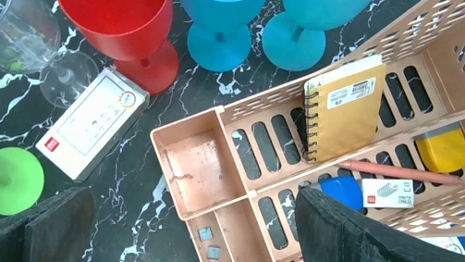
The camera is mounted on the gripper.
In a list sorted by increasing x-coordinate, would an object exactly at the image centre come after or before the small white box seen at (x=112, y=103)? After
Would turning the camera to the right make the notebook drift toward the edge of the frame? No
